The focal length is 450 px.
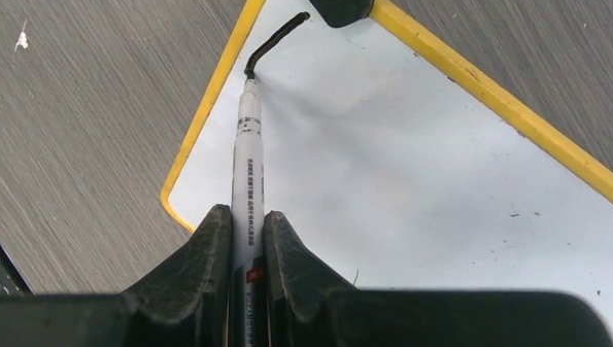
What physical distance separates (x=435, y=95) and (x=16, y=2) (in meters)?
0.299

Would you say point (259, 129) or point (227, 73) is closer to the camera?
point (259, 129)

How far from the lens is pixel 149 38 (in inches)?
11.86

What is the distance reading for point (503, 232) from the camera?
0.180 m

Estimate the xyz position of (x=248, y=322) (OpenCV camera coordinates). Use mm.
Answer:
(-14, 36, 106)

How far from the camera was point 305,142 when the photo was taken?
0.629ft

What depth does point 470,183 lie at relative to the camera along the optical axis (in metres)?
0.170

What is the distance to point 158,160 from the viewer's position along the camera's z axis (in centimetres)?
31.1

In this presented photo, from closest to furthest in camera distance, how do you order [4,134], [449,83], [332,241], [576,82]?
[449,83] < [332,241] < [4,134] < [576,82]

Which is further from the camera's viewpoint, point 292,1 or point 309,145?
point 309,145

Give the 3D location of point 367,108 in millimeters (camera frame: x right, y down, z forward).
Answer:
(21, -24, 164)

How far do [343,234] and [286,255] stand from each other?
12.7 centimetres

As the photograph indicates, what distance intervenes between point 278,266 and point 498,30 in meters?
0.290

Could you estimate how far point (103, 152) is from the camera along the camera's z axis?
307mm

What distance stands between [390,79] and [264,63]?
0.162 feet

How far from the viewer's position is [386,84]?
15.3 cm

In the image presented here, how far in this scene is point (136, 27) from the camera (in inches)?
11.79

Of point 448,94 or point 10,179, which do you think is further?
point 10,179

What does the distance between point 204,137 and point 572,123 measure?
26.4cm

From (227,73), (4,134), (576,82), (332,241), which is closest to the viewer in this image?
(227,73)

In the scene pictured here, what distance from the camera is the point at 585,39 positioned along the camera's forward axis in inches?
12.86

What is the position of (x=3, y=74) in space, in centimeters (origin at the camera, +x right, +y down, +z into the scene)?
(-21.7, -7.1, 29.5)

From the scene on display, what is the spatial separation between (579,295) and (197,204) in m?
0.197
